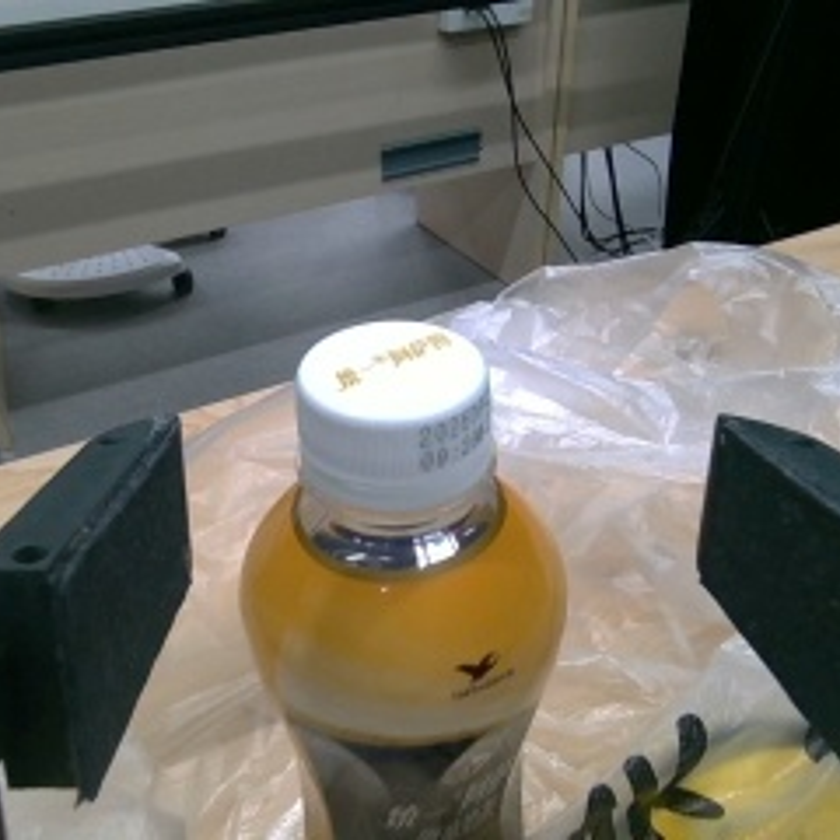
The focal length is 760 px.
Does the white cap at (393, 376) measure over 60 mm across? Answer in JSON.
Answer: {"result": false}
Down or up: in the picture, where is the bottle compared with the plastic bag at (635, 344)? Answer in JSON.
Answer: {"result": "down"}
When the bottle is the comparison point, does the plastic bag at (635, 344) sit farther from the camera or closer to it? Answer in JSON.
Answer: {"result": "farther"}
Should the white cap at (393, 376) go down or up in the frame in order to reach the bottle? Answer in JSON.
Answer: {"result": "down"}
